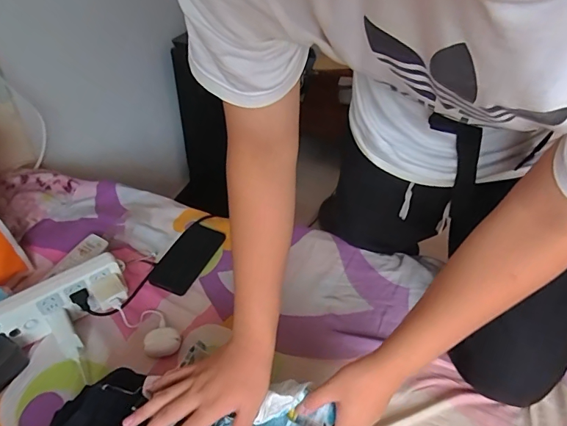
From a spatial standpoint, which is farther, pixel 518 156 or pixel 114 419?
pixel 518 156

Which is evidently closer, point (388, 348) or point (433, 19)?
point (433, 19)

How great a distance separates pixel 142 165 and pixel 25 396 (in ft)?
2.96

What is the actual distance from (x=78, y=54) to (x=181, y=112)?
0.41 meters

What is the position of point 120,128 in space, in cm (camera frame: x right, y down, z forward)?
(-50.6, -26.1, 128.9)

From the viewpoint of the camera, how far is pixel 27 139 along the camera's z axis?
960 millimetres

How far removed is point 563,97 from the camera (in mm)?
292

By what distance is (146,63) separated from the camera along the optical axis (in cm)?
135.1

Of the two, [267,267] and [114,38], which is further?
[114,38]

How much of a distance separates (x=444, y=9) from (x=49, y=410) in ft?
2.31

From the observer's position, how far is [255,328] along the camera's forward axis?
1.579 ft

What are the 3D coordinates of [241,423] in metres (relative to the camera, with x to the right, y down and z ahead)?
(-0.047, 0.232, 0.458)

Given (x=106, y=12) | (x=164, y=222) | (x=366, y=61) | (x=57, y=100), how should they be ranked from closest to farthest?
(x=366, y=61) < (x=164, y=222) < (x=57, y=100) < (x=106, y=12)

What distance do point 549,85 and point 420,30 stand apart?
0.10 metres

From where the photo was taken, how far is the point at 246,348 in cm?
47.8

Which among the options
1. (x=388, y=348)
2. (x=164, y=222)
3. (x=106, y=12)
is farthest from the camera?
(x=106, y=12)

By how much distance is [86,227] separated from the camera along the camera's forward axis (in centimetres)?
84.0

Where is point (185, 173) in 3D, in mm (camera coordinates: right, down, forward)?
(-378, -151, 1598)

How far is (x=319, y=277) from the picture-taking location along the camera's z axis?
2.523ft

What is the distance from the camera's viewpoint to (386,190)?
0.85 m

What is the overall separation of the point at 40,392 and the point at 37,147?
59.4 centimetres

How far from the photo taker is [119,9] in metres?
1.22

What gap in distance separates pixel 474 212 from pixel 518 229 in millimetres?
156
